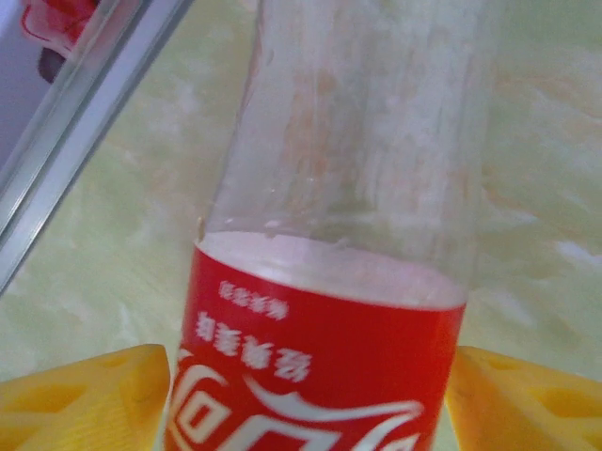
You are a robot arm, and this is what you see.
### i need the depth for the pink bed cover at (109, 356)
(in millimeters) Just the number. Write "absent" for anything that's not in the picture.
absent

### is the metal rail at (65, 160) further away than 300 mm from cam
True or false? Write "absent" for anything that's not in the picture.
false

### please estimate depth for the red label at (321, 366)
(in millimeters) Just the number. Write "absent" for anything that's not in the picture.
64

